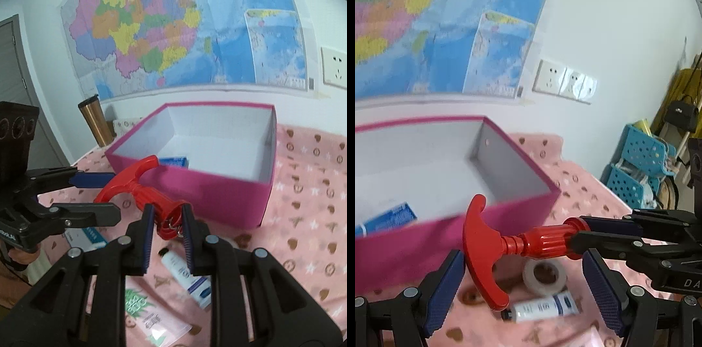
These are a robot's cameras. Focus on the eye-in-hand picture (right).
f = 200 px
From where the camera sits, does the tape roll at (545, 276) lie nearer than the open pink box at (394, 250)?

Nope

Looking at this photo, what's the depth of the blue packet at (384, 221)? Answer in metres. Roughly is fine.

About 0.20 m

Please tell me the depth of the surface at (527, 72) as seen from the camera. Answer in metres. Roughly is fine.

About 0.42 m

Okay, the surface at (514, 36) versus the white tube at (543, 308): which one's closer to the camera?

The white tube at (543, 308)

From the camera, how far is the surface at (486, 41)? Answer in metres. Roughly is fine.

About 0.33 m

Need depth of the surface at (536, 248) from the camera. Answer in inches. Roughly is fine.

About 5 in

